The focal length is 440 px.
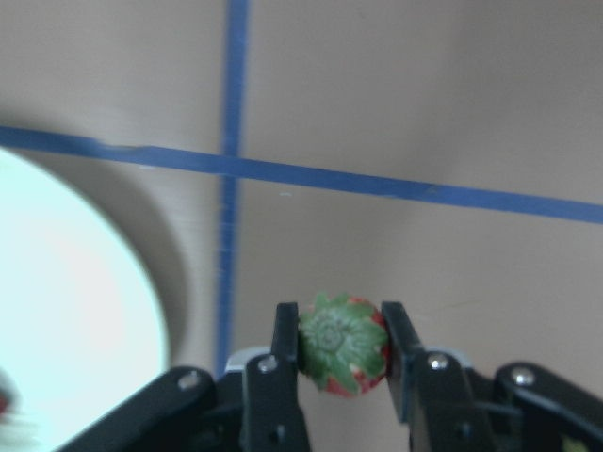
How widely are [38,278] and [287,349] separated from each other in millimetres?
171

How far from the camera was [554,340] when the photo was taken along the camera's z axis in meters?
0.246

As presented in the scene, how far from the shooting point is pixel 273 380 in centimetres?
10.5

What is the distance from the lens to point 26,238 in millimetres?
219

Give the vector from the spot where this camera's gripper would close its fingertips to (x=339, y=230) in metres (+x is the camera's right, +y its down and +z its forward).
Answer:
(0.004, -0.036, 0.064)

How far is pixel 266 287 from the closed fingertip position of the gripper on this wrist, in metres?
0.084

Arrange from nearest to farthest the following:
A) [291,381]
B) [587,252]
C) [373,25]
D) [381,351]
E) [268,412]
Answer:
[268,412] → [291,381] → [381,351] → [373,25] → [587,252]

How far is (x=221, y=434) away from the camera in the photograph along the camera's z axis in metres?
0.102

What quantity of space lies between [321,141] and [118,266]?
0.116 meters

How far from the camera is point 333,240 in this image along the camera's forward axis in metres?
0.225

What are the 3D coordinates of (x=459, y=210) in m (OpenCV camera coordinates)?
(0.075, -0.007, 0.219)

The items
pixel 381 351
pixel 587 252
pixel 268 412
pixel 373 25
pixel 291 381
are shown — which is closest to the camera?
pixel 268 412

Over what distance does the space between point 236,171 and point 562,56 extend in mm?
155

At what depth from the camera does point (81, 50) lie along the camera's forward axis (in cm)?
19.3

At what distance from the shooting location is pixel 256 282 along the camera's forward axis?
234mm

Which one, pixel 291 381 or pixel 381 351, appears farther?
pixel 381 351

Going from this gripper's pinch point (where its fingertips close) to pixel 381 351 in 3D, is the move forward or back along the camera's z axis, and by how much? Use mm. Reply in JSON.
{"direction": "back", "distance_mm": 26}

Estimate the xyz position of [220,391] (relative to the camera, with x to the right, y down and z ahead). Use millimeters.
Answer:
(-22, 41, 109)

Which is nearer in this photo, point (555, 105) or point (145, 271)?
point (555, 105)

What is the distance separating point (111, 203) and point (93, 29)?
0.260 ft

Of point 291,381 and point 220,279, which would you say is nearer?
point 291,381

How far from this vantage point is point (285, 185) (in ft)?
0.704

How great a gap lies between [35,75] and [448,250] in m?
0.212

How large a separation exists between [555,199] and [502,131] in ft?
0.149

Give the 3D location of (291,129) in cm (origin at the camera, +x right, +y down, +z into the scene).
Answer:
(-0.8, -4.4, 20.5)

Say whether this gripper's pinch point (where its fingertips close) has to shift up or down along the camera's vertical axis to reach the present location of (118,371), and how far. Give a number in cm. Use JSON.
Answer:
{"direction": "down", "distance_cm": 4.2}

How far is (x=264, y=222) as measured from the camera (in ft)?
0.727
